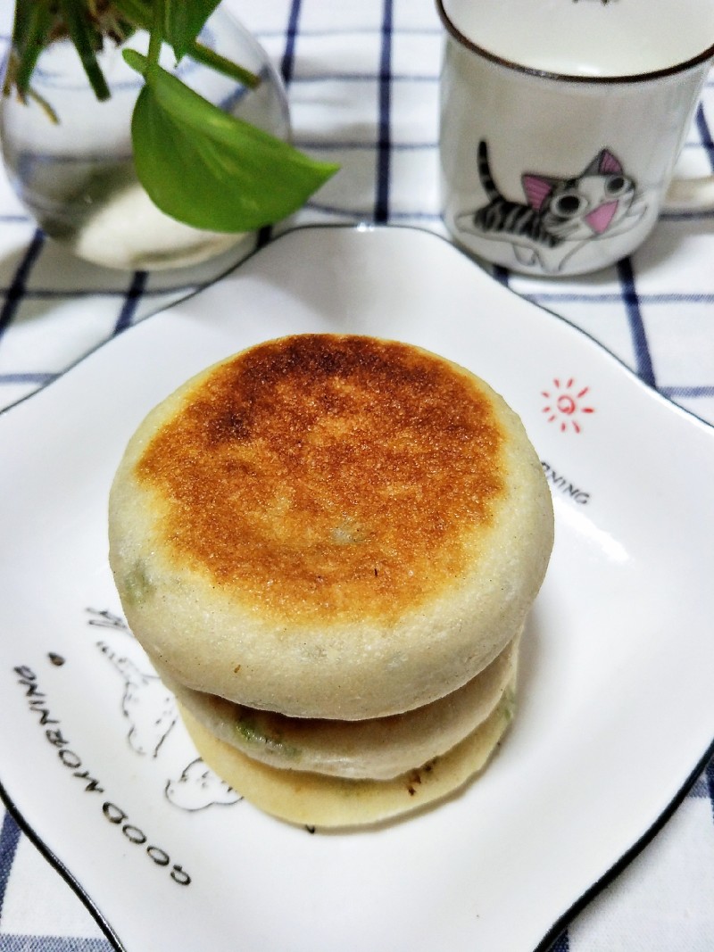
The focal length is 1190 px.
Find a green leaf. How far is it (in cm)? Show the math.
Pixel: (214, 160)
Edges: (134, 112), (298, 208)
Span in pixels = √((298 - 134)² + (208 - 112)²) = 190 px
Actual span ≈ 4.5 cm
Distance from the camera = focal length · actual span / span in pixels = 1190 · 4.5 / 190 = 28.2 cm
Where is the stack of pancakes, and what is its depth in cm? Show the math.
Pixel: (334, 570)
Edges: (303, 335), (369, 822)
Span in pixels = √((369 - 303)² + (822 - 335)²) = 491 px
Actual span ≈ 9.7 cm
Distance from the camera = focal length · actual span / span in pixels = 1190 · 9.7 / 491 = 23.5 cm
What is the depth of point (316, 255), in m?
0.31
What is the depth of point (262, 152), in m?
0.28
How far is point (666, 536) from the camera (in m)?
0.27
